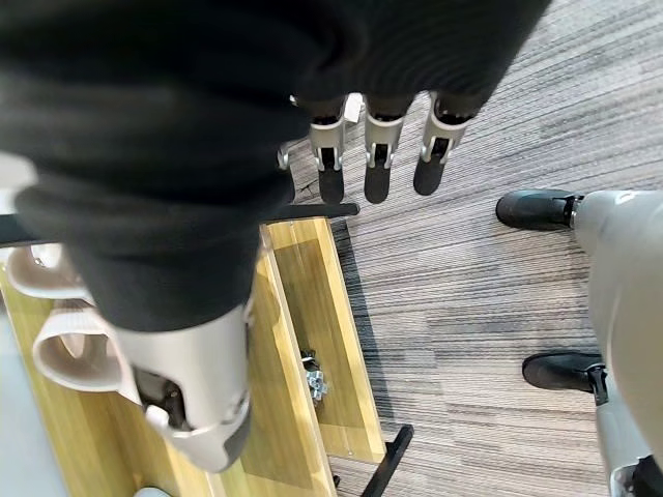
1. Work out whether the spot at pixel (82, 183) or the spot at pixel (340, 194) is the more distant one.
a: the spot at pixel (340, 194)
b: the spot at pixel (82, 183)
a
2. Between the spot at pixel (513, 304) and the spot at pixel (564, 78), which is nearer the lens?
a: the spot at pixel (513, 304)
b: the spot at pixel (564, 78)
b
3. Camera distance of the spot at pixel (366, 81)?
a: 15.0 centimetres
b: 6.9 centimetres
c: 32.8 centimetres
b
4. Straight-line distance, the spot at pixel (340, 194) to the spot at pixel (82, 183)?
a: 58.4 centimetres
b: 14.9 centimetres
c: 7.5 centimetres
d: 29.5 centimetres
b
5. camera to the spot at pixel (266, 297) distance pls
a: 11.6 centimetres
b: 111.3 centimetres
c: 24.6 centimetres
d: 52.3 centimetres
d
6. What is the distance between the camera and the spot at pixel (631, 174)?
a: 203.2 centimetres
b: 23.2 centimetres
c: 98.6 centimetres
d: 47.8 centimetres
d
